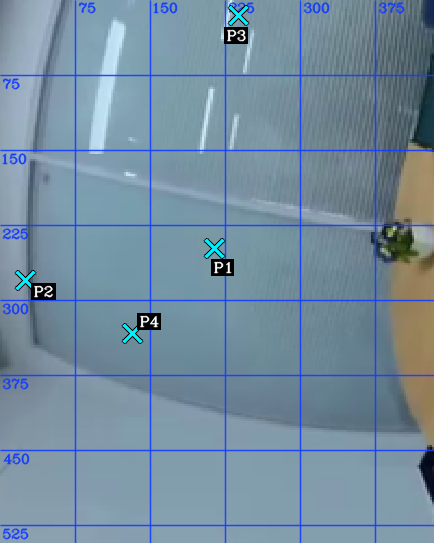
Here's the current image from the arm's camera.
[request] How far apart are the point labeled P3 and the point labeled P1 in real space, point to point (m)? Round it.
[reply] 1.0 meters
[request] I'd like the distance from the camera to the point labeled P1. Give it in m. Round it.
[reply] 1.4 meters
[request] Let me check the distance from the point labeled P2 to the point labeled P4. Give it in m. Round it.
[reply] 0.7 meters
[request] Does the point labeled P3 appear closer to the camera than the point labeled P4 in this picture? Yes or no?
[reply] Yes
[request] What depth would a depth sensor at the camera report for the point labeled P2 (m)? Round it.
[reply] 1.8 meters
